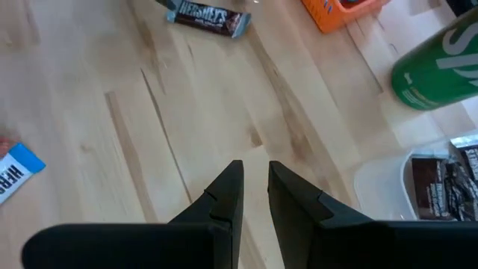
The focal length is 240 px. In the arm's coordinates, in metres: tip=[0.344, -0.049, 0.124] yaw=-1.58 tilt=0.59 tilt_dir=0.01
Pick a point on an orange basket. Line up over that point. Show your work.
Orange basket: at (332, 13)
Where the gripper would land: (250, 183)
Error right in the image ≈ 0.077 m
Error up in the image ≈ 0.157 m
Image right, in the arm's axes = (cos(yaw), sin(yaw)) = (cos(-1.58), sin(-1.58)) = (-0.009, -1.000)
Image up, in the arm's axes = (-sin(yaw), cos(yaw)) = (1.000, -0.009)
Move = error right · image right + error up · image up = 0.077 · (-0.009, -1.000) + 0.157 · (1.000, -0.009) = (0.156, -0.078) m
Goal = tip + move = (0.344, -0.049) + (0.156, -0.078) = (0.500, -0.127) m
Distance to move = √(0.156² + (-0.078)²) = 0.174 m
Lined up to begin with (within 0.02 m)? 0.174 ≥ 0.02, so no
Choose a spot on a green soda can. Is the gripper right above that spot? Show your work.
Green soda can: at (435, 72)
Where the gripper would land: (250, 183)
Error right in the image ≈ 0.153 m
Error up in the image ≈ 0.090 m
Image right, in the arm's axes = (cos(yaw), sin(yaw)) = (cos(-1.58), sin(-1.58)) = (-0.009, -1.000)
Image up, in the arm's axes = (-sin(yaw), cos(yaw)) = (1.000, -0.009)
Move = error right · image right + error up · image up = 0.153 · (-0.009, -1.000) + 0.090 · (1.000, -0.009) = (0.089, -0.154) m
Goal = tip + move = (0.344, -0.049) + (0.089, -0.154) = (0.433, -0.203) m
Distance to move = √(0.089² + (-0.154)²) = 0.178 m
Lined up (within 0.02 m)? 0.178 ≥ 0.02, so no
